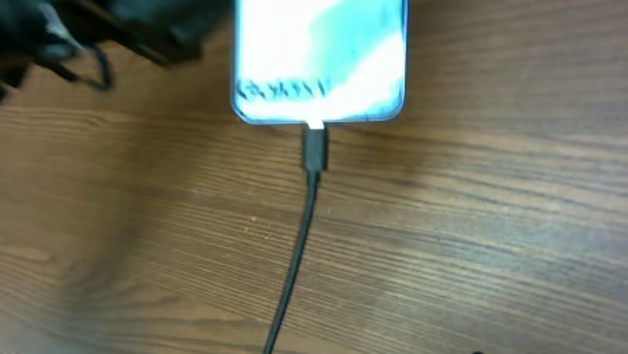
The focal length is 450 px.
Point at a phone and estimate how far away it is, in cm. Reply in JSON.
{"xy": [322, 31], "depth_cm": 19.0}
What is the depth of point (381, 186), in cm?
31.8
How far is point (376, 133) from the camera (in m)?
0.324
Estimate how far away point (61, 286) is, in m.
0.479
